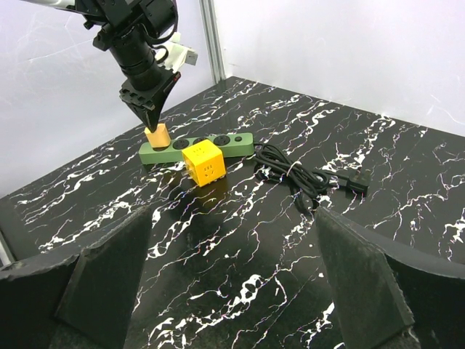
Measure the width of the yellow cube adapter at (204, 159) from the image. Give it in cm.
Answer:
About 7.4cm, judging by the image.
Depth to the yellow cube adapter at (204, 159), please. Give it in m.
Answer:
Its depth is about 0.518m.
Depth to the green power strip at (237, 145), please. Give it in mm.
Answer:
Looks like 592mm.
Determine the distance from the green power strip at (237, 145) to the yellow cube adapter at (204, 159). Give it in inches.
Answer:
Somewhere around 4.0in.
